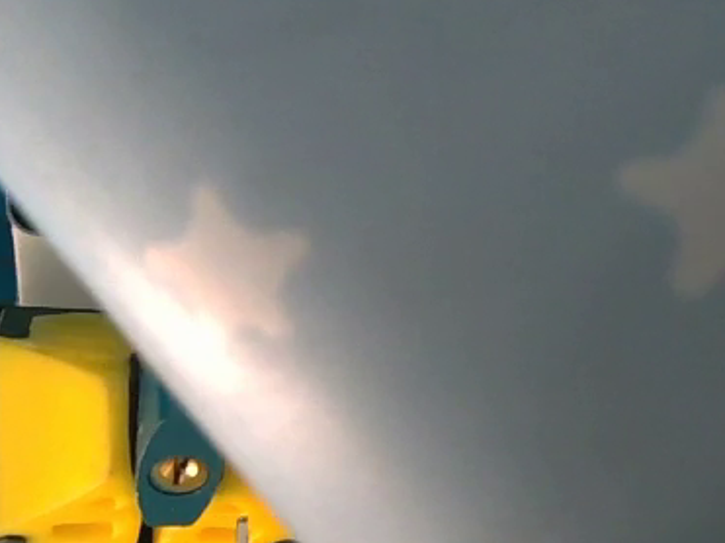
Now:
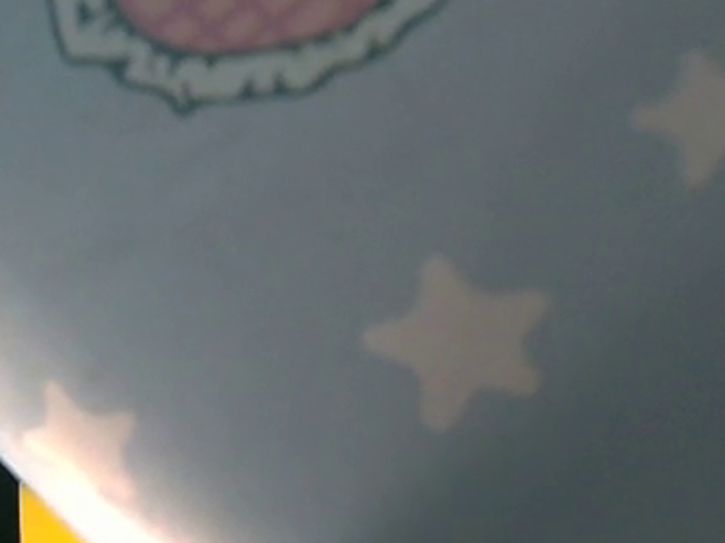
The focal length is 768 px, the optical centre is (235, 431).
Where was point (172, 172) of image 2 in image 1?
out of view
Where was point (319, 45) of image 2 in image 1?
out of view
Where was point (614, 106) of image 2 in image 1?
out of view
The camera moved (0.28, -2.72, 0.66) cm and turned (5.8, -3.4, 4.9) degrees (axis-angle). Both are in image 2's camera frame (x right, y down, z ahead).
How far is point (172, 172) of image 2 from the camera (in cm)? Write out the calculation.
Same point in image 1: out of view, so can't triangulate
Depth by eye: about 4.6 cm
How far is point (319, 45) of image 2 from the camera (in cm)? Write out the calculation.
Same point in image 1: out of view, so can't triangulate
Depth by eye: about 4.3 cm
